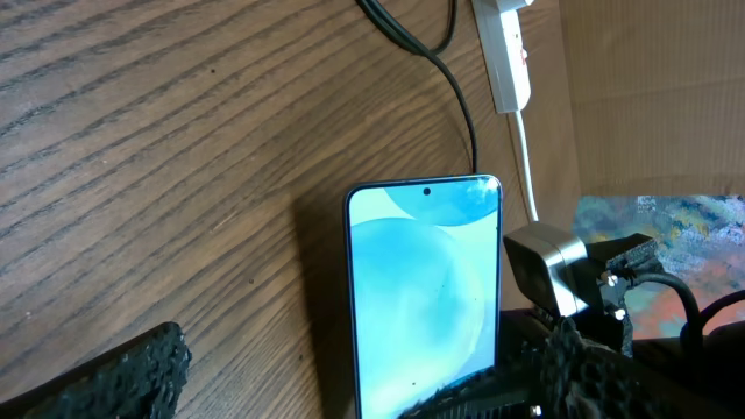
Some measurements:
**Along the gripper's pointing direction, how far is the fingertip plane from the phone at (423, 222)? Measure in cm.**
Around 8.0 centimeters

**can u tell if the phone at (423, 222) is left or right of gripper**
Right

